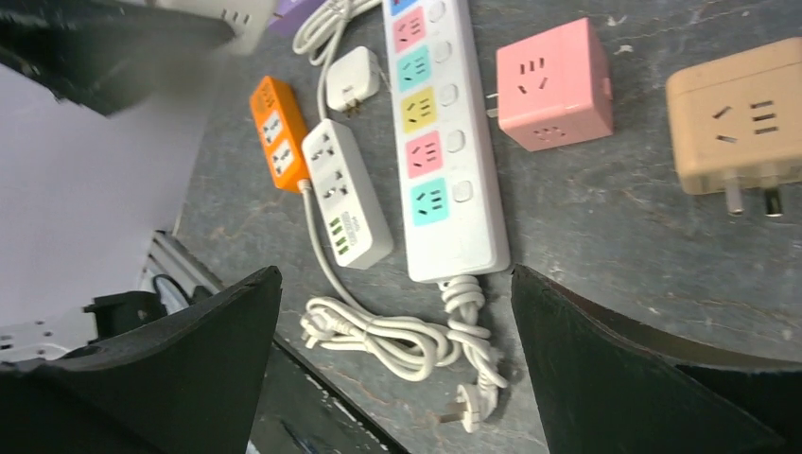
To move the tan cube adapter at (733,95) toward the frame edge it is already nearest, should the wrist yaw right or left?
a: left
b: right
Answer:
a
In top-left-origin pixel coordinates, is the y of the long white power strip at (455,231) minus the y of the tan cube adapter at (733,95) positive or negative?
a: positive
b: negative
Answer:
a
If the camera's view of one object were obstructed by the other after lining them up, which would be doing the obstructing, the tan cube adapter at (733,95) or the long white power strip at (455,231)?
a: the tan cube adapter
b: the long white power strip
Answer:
a
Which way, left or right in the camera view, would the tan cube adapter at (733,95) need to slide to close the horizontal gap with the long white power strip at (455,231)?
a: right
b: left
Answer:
b
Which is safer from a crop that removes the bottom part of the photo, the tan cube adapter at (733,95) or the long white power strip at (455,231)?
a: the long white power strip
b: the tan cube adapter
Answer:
b
